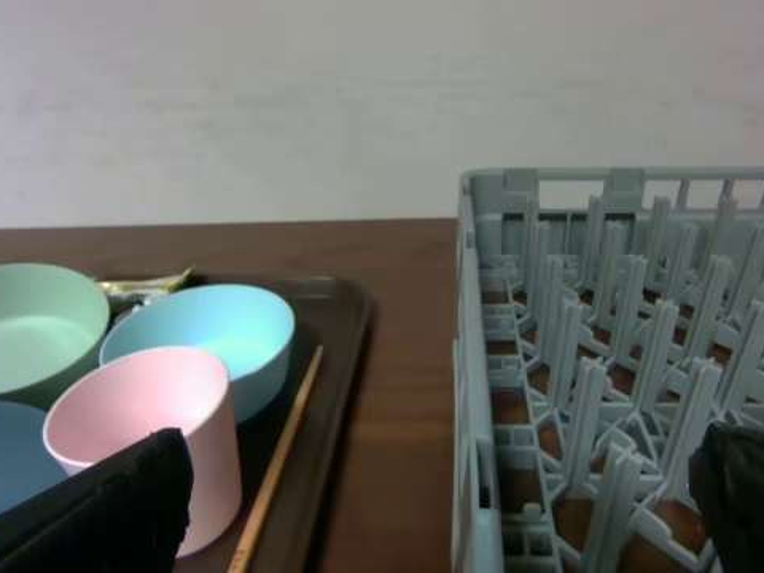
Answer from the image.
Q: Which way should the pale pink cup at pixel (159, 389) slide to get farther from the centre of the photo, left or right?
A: Left.
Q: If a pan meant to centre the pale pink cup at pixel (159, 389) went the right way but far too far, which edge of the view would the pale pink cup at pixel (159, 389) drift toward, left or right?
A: Right.
